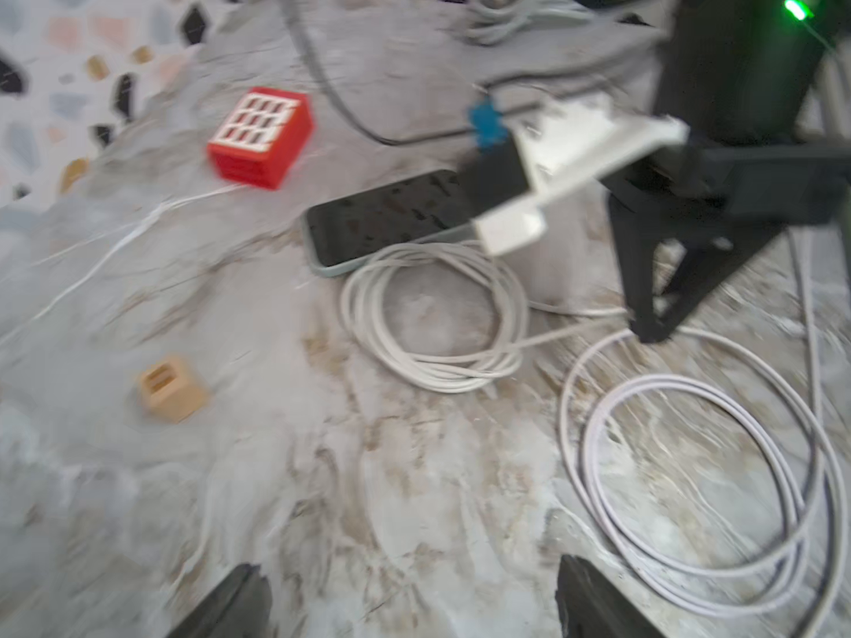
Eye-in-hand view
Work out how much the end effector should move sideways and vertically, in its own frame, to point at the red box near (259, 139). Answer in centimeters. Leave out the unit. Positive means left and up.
14.5, 9.6

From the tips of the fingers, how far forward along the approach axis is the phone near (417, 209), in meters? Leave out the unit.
0.312

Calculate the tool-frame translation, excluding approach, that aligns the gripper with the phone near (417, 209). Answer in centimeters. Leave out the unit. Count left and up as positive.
-0.4, 4.2

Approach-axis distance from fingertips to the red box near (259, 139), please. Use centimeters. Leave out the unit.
35.5

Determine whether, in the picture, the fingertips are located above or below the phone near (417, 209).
below

